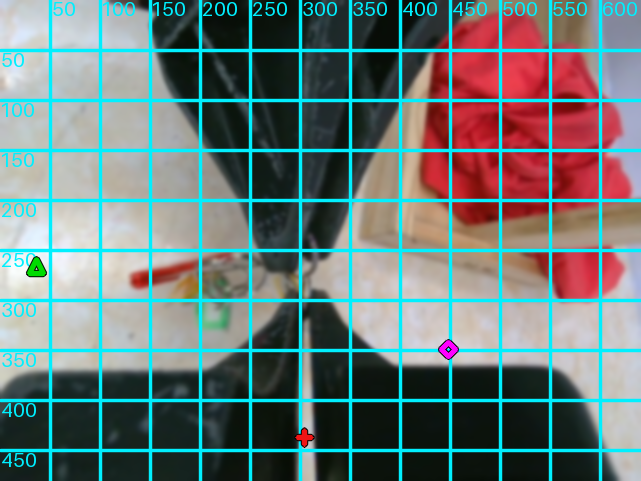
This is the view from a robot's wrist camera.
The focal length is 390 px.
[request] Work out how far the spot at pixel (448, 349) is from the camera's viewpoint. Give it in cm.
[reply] 37.2 cm
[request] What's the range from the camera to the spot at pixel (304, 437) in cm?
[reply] 8.9 cm
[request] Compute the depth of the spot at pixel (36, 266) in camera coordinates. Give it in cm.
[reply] 23.4 cm
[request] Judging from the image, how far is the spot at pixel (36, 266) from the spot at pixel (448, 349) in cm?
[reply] 33.5 cm
